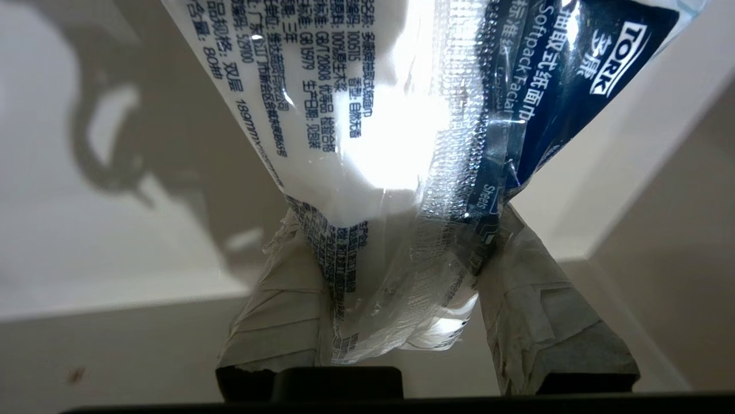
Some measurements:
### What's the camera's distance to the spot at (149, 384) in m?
0.214m

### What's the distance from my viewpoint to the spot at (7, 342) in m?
0.215m

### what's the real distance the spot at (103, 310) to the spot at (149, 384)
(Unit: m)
0.060m

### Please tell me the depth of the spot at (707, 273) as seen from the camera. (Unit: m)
0.228m

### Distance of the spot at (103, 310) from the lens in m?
0.235m

